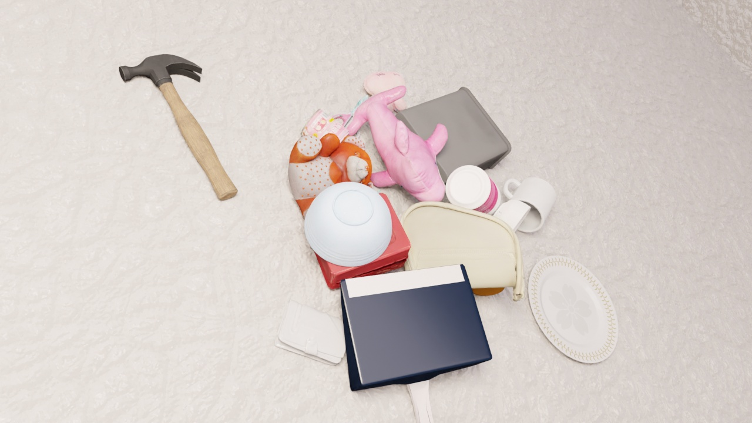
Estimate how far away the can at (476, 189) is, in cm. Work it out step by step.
Edge pixels: (445, 189), (498, 189)
Actual span parallel to the image plane ~ 10.9 cm
Span in pixels = 498 - 445 = 53 px
Focal length ~ 540 px
Distance = focal length * actual span / span in pixels = 540 * 10.9 / 53 = 111.1 cm
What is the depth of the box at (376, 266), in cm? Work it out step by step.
Edge pixels: (319, 265), (401, 224)
Actual span parallel to the image plane ~ 16.4 cm
Span in pixels = sqrt((401 - 319)**2 + (265 - 224)**2) = 92 px
Distance = focal length * actual span / span in pixels = 540 * 16.4 / 92 = 96.3 cm
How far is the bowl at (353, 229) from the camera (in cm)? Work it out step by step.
Edge pixels: (303, 224), (392, 224)
Actual span parallel to the image plane ~ 14.7 cm
Span in pixels = 392 - 303 = 89 px
Distance = focal length * actual span / span in pixels = 540 * 14.7 / 89 = 89.2 cm
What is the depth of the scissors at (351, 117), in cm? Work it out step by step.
Edge pixels: (368, 96), (342, 140)
Actual span parallel to the image plane ~ 11.3 cm
Span in pixels = sqrt((368 - 342)**2 + (140 - 96)**2) = 51 px
Distance = focal length * actual span / span in pixels = 540 * 11.3 / 51 = 119.6 cm
